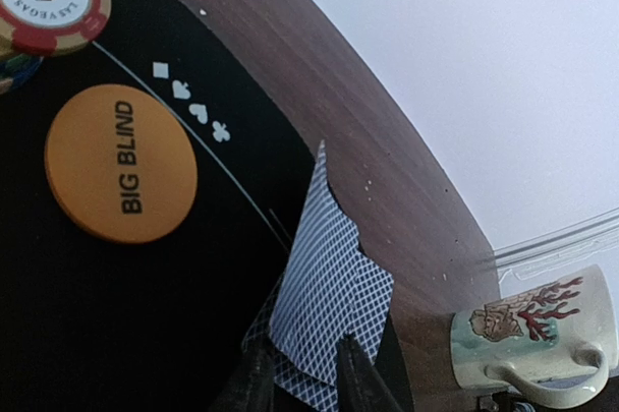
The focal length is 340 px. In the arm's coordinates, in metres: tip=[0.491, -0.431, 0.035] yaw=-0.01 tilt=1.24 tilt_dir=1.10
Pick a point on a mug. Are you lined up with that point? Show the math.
Mug: pixel (548, 333)
Where the gripper would land if it went straight down: (275, 354)
Offset right in the picture ≈ 0.206 m
Offset up in the picture ≈ 0.003 m
Picture right, in the arm's axes = (cos(yaw), sin(yaw)) = (cos(-0.01), sin(-0.01)) = (1.000, -0.010)
Picture up, in the arm's axes = (-sin(yaw), cos(yaw)) = (0.010, 1.000)
Move = offset right × picture right + offset up × picture up = 0.206 × (1.000, -0.010) + 0.003 × (0.010, 1.000) = (0.206, 0.001) m
New position = tip + move = (0.491, -0.431) + (0.206, 0.001) = (0.697, -0.430) m
Length of the move = √(0.206² + 0.001²) = 0.206 m
Lined up (within 0.02 m)? 0.206 ≥ 0.02, so no
